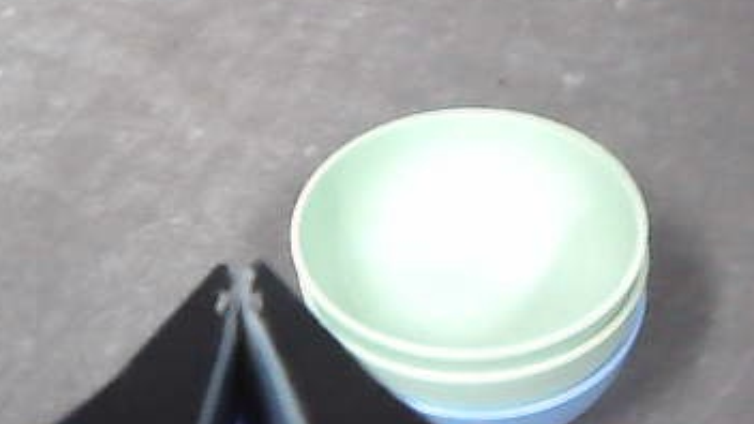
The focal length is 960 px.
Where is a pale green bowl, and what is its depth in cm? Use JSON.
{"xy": [470, 238], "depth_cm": 44.1}
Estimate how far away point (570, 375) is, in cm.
34.1
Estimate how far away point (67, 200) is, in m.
0.562
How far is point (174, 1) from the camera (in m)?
0.716
